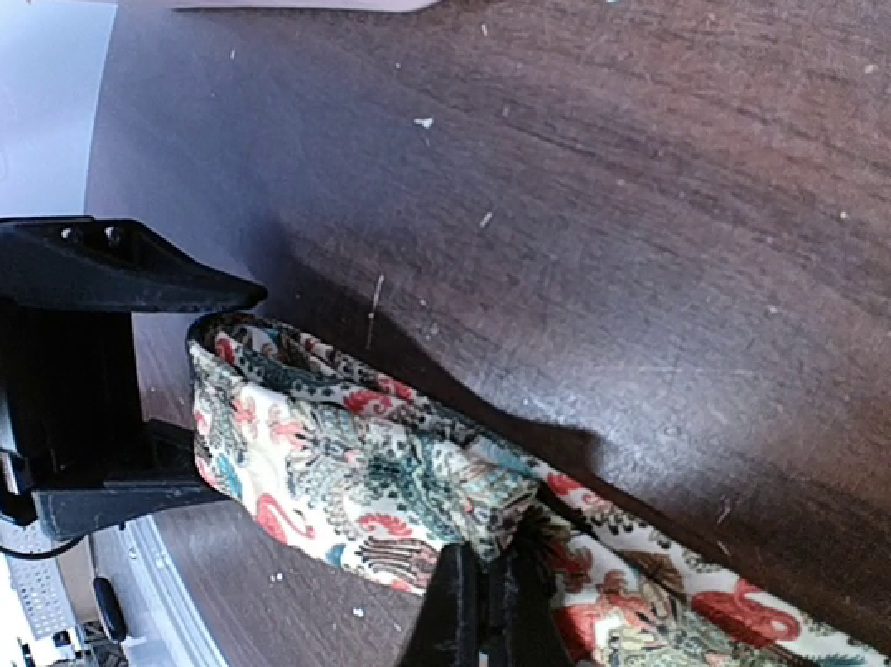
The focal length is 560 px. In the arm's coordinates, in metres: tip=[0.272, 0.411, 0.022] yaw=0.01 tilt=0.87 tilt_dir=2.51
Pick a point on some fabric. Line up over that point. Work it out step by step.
Fabric: pixel (351, 467)
Going straight down, the gripper lands at: (514, 552)
Error right in the image ~ -0.021 m
Error up in the image ~ 0.017 m
Image right, in the arm's axes = (cos(yaw), sin(yaw)) = (cos(0.01), sin(0.01)) = (1.000, 0.010)
Image up, in the arm's axes = (-sin(yaw), cos(yaw)) = (-0.010, 1.000)
Move = error right * image right + error up * image up = -0.021 * (1.000, 0.010) + 0.017 * (-0.010, 1.000) = (-0.021, 0.017) m
New position = tip + move = (0.272, 0.411) + (-0.021, 0.017) = (0.251, 0.428) m
Length of the move = sqrt((-0.021)**2 + 0.017**2) = 0.027 m
Already lined up (within 0.02 m)? 0.027 >= 0.02, so no
